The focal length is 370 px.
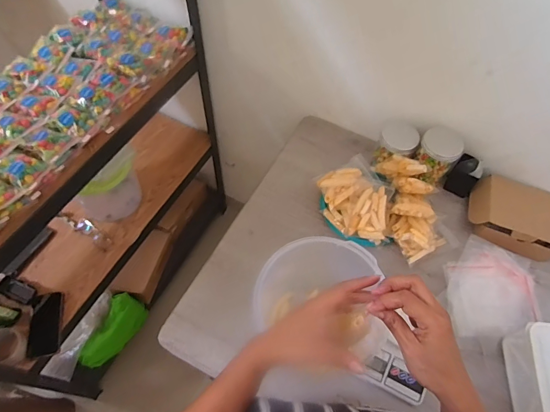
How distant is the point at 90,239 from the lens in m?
1.120

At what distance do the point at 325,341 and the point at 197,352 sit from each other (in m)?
0.394

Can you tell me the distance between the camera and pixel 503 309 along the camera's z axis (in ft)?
2.443

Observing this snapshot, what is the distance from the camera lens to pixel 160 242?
140.9cm

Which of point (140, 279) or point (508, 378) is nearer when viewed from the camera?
point (508, 378)

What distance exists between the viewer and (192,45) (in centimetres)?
97.9

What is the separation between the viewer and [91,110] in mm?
822

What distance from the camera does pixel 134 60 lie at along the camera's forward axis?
0.920 metres

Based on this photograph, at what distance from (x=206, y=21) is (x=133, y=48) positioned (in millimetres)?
196

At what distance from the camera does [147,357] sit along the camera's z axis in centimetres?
140.2

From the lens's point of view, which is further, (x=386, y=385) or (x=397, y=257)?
(x=397, y=257)

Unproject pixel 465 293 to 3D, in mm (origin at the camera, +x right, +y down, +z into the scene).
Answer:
(398, 185, 762)

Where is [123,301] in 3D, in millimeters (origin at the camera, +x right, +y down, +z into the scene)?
(-513, 328, 1258)

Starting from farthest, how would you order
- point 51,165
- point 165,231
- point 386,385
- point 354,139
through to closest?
point 165,231 → point 354,139 → point 51,165 → point 386,385

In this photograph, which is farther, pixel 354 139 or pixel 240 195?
pixel 240 195

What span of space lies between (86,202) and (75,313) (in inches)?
12.62

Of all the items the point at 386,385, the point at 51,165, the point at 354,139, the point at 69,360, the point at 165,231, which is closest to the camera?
the point at 386,385

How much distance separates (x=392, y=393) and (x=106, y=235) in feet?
2.941

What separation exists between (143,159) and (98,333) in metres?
0.606

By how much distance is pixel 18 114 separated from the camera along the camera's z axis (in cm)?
80.5

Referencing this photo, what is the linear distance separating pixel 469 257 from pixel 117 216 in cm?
99.5

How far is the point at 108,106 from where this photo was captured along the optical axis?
33.20 inches

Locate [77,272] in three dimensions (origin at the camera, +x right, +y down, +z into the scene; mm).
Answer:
(-556, 189, 1047)
